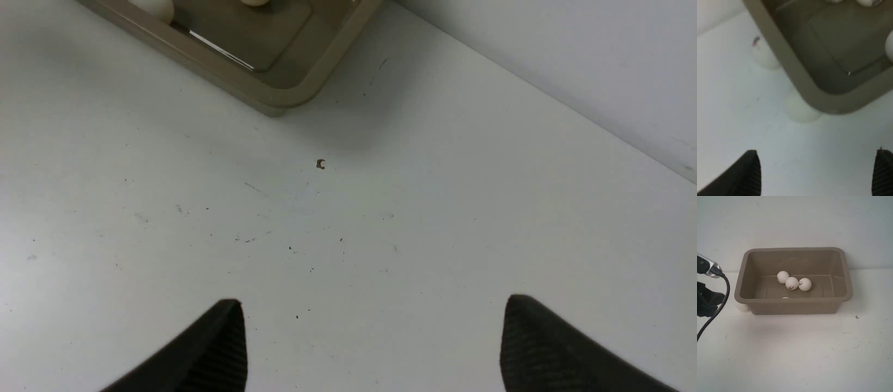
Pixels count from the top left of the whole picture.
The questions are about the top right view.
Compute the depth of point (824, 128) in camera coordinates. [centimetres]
30.8
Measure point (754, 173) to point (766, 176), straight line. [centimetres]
19.6
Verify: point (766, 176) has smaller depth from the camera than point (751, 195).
no
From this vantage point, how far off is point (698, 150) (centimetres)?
31.9
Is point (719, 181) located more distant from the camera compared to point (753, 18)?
no
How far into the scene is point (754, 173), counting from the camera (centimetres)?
10.6
